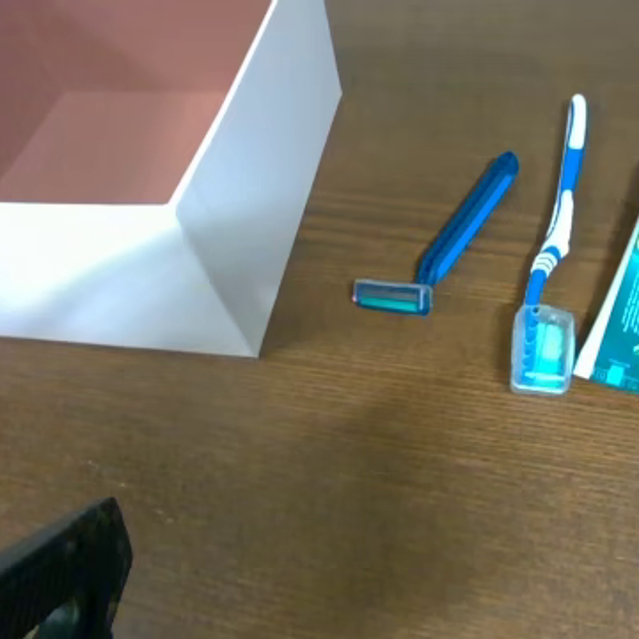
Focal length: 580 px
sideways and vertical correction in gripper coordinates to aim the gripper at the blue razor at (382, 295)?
0.4 inches to the left, 1.1 inches down
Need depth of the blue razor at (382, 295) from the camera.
10.3 inches
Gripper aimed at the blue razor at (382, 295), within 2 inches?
yes
